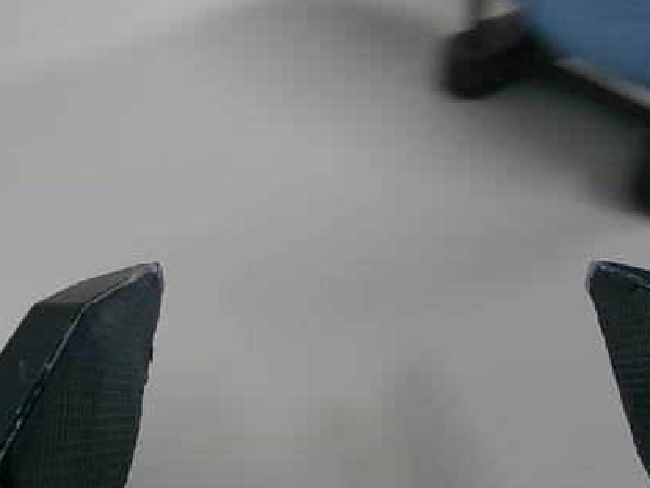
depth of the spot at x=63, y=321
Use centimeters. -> 7.1 cm
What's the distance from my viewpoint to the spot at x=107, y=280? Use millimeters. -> 87 mm
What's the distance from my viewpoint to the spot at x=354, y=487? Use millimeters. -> 127 mm
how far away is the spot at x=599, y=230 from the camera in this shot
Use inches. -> 7.6 in
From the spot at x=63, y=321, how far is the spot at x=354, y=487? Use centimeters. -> 7.8 cm
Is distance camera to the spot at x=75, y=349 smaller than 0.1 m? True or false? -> true
